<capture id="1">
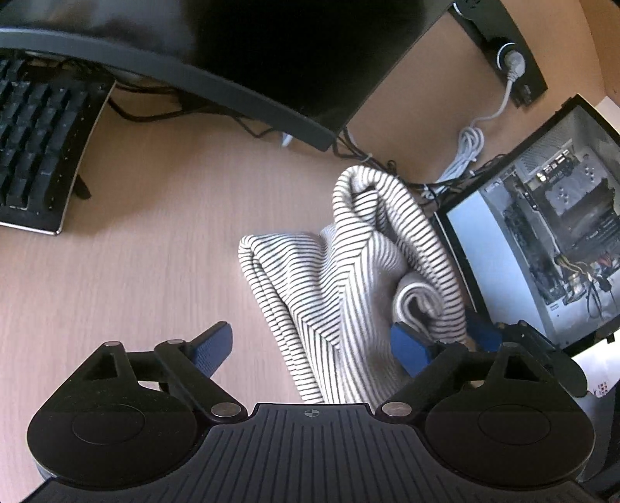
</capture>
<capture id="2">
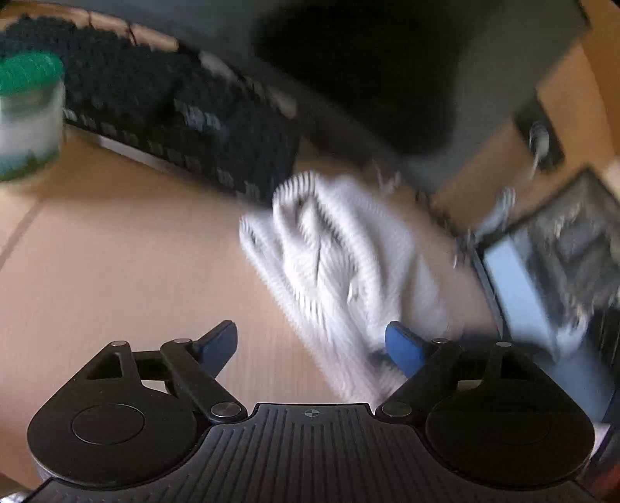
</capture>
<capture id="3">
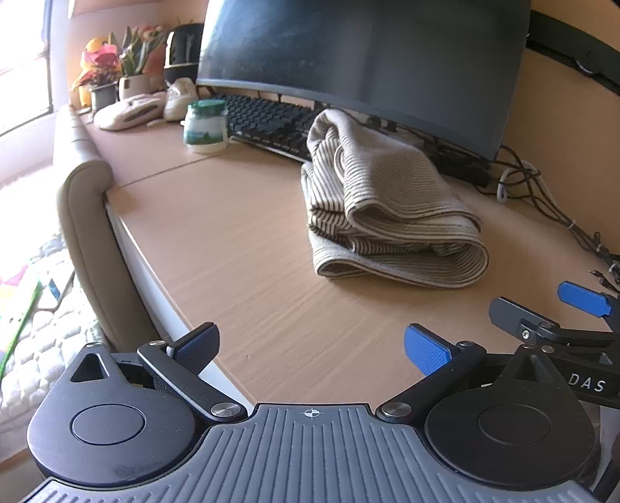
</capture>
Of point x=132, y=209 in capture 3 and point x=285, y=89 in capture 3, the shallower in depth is point x=132, y=209 in capture 3.
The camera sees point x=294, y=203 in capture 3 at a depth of 329 millimetres.
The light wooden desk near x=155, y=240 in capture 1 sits 185 millimetres from the camera.
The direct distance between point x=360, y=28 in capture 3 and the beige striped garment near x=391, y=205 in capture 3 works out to 333 millimetres.
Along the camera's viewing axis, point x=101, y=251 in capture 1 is 155 millimetres out.
